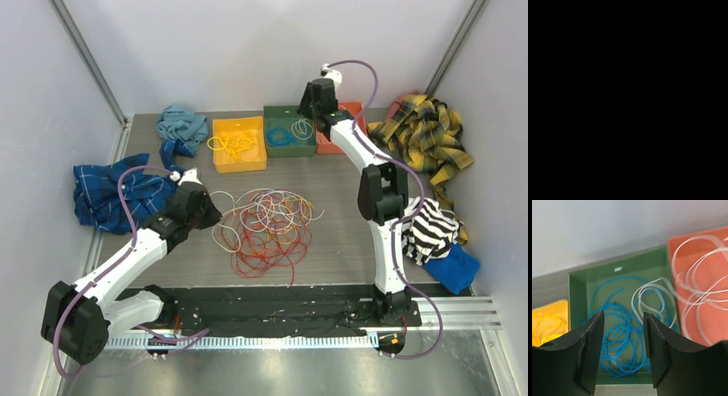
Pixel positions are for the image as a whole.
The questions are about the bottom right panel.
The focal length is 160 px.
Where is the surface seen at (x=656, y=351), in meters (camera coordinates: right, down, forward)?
(0.016, 0.032, 0.096)

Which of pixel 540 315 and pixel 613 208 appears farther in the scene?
pixel 540 315

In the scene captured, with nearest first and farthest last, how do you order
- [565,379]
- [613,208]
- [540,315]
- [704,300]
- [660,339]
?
1. [565,379]
2. [660,339]
3. [613,208]
4. [704,300]
5. [540,315]

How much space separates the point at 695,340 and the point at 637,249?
20.2 cm

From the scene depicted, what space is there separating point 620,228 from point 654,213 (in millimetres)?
59

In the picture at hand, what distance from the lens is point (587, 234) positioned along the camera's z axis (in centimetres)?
26.2

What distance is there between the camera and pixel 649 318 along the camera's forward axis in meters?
0.13

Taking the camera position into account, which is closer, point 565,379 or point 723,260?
point 565,379

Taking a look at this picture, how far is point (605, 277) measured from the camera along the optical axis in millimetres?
328

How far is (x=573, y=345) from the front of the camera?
0.07 m

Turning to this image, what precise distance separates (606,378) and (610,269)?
193 mm

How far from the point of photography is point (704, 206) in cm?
22.8

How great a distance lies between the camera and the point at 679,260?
0.30 meters

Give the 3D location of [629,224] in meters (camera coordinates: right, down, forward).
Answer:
(0.000, -0.115, 0.249)

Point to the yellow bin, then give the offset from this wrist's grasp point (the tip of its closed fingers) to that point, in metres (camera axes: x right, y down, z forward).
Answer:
(536, 323), offset (-0.211, 0.041, 0.216)

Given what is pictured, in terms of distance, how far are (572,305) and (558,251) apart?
10.8 centimetres

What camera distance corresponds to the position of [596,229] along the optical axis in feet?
0.83

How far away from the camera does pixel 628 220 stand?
0.24m
